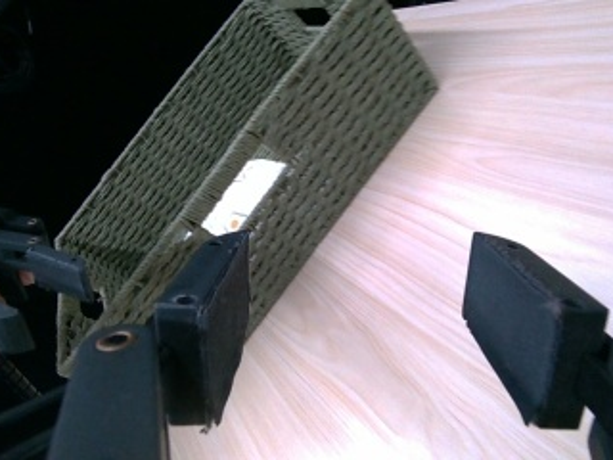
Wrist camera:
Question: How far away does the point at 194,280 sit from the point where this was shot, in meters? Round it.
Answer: 0.08 m or so.

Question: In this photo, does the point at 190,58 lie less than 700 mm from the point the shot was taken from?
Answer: No

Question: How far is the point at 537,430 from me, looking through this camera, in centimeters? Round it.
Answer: Around 20 cm.

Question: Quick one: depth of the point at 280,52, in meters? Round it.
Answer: The depth is 0.55 m.

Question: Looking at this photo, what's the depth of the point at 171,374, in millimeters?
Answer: The camera is 70 mm from the point at 171,374.

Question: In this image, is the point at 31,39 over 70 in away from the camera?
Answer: No

